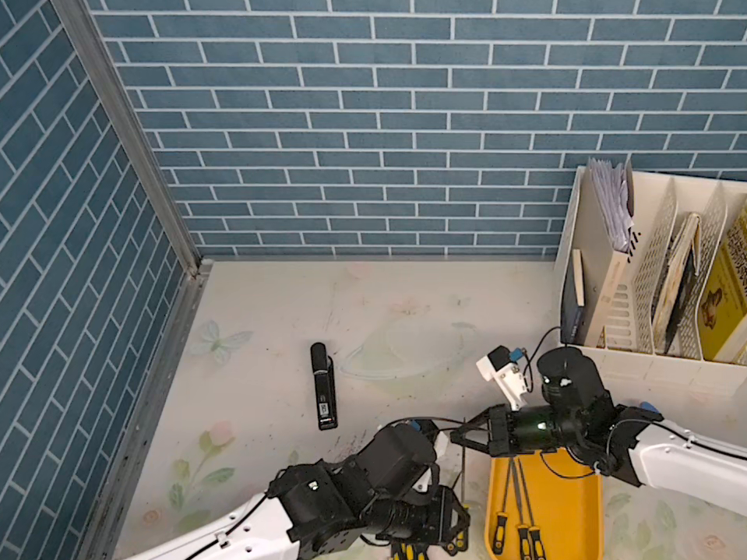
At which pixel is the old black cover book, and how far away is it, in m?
(671, 310), 1.039 m
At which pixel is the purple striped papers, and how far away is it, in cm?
(612, 181), 93.6 cm
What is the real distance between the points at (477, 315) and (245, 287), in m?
0.488
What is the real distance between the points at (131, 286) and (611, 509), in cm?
91.6
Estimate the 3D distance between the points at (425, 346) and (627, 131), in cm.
54.1
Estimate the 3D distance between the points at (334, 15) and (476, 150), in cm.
33.2
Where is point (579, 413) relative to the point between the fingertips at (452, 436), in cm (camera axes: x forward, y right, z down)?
-13.7, 14.5, -5.8
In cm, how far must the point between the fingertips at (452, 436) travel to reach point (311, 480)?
28.4
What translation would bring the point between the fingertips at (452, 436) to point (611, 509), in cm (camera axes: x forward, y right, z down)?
8.8, 24.8, 13.4
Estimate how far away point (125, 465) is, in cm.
97.9
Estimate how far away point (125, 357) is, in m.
1.021
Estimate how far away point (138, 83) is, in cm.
96.1
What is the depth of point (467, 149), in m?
1.064
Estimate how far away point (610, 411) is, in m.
0.694
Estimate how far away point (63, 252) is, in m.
0.851
